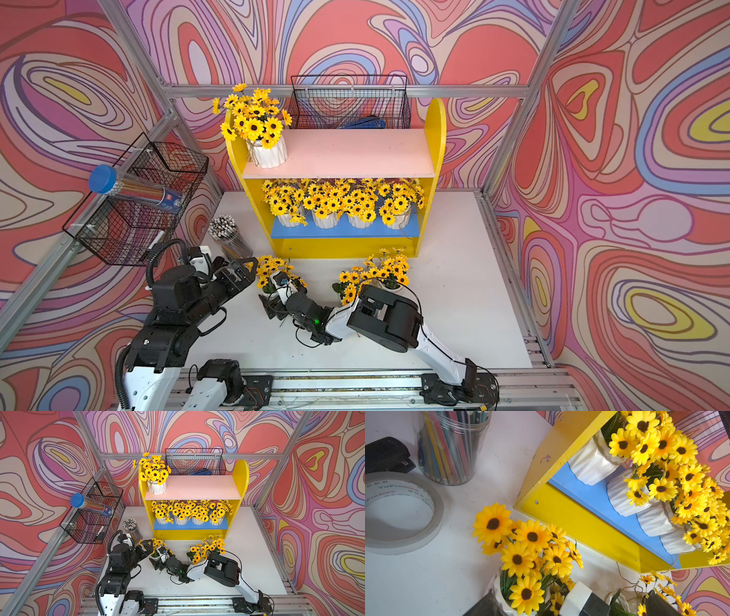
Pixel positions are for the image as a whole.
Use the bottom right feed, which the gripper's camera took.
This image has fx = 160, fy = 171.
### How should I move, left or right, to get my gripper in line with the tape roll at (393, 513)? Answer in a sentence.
Measured against the claw, the tape roll at (393, 513) lies left.

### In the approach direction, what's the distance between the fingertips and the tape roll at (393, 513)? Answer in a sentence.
The forward offset of the tape roll at (393, 513) from the gripper's fingertips along the approach axis is 144 millimetres.

